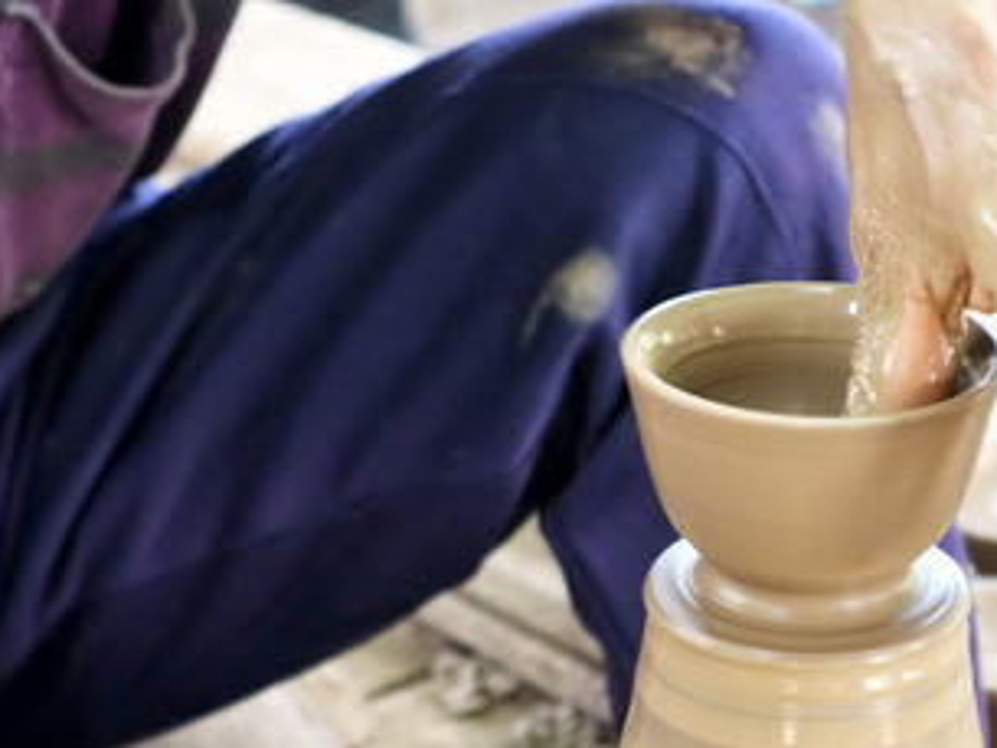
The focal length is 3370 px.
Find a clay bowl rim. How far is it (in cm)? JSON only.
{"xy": [802, 419], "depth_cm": 77.1}
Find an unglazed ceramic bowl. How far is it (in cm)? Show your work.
Position in the image: (795, 439)
Edge pixels: (622, 347), (952, 514)
Apparent size = √((952 − 622)² + (514 − 347)²) = 370 px
Physical size ≈ 8.7 cm
Depth = focal length × physical size ÷ apparent size = 3370 × 8.7 ÷ 370 = 79.2 cm
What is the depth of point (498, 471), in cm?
105.4
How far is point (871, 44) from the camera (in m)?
0.808
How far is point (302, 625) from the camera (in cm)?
112.0
